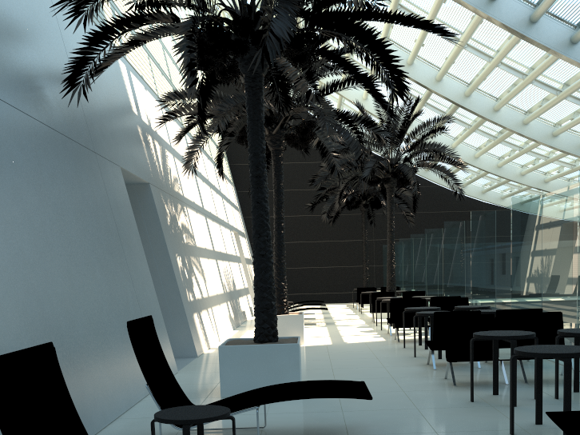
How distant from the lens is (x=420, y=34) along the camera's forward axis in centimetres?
1901

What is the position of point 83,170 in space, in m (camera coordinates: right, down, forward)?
(-2.56, -0.55, 9.09)

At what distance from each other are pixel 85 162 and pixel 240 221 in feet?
74.1

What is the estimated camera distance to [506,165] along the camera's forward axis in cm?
2720

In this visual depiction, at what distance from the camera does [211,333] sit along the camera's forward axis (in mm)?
15167

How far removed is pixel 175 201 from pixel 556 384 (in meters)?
9.83

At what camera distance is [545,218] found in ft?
36.7

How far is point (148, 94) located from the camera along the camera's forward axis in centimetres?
1594

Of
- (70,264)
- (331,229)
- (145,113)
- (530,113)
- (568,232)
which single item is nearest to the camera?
(70,264)

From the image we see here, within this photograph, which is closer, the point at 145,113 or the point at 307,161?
the point at 145,113

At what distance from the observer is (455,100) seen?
21297 mm

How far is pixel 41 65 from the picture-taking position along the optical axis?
8706 mm

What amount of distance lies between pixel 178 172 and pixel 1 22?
9.41m

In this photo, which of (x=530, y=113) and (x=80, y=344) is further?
(x=530, y=113)

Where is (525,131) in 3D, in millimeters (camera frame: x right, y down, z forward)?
(6974, -2508, 21179)

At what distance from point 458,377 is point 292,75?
5.17 metres

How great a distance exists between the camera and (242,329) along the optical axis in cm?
1940

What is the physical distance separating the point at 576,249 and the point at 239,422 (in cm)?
566

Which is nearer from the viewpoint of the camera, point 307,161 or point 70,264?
point 70,264

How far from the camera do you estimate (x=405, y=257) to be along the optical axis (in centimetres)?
2544

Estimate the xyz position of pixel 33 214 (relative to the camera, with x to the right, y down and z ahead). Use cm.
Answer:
(-244, -1, 691)

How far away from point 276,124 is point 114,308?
7747 mm

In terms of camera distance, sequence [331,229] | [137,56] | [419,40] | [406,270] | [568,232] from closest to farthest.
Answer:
[568,232], [137,56], [419,40], [406,270], [331,229]
